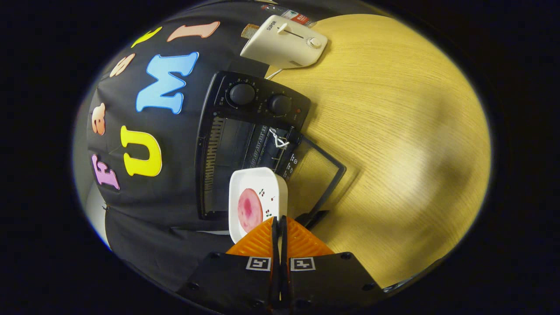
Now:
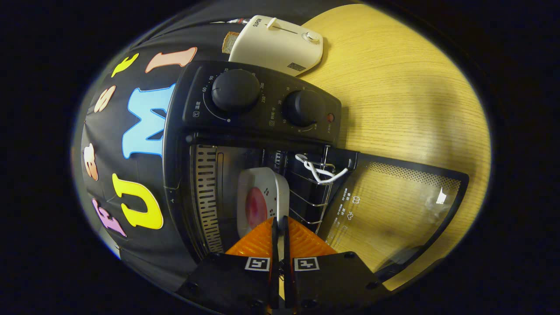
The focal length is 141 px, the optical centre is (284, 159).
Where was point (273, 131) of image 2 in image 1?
[259, 114]
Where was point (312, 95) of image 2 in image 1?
[284, 99]
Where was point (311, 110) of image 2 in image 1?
[282, 107]
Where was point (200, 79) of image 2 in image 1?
[224, 83]
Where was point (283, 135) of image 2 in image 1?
[264, 118]
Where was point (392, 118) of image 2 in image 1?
[337, 119]
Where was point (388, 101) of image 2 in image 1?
[341, 107]
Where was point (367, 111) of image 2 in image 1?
[325, 110]
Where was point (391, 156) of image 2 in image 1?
[326, 142]
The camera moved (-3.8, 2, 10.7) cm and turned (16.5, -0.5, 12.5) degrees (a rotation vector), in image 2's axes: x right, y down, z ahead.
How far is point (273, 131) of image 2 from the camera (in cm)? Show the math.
Match in image 1: (259, 114)
Lens distortion: too large to triangulate
Estimated depth: about 11.3 cm
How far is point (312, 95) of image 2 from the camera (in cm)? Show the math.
Match in image 1: (284, 99)
Lens distortion: too large to triangulate
Estimated depth: about 11.1 cm
